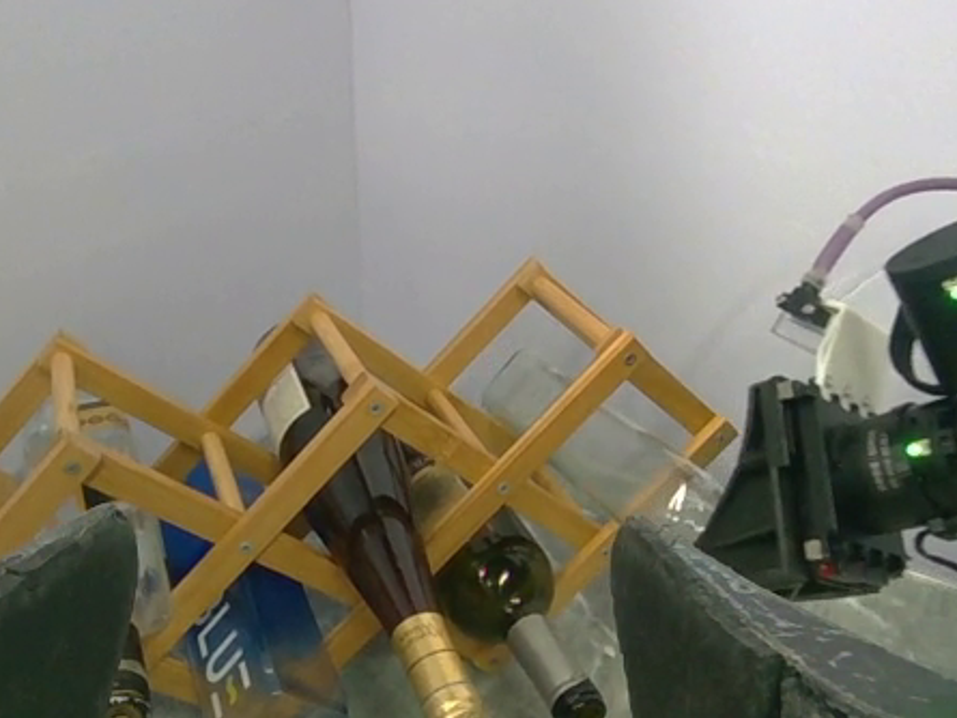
| the labelled bottle at (267,680) ahead of fingertips along the gripper's pointing direction | 0.12 m. |
| the labelled bottle at (267,680) left or right of hand | Left. |
| fingertips to the orange-tan wine rack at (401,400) along approach axis | 0.24 m. |
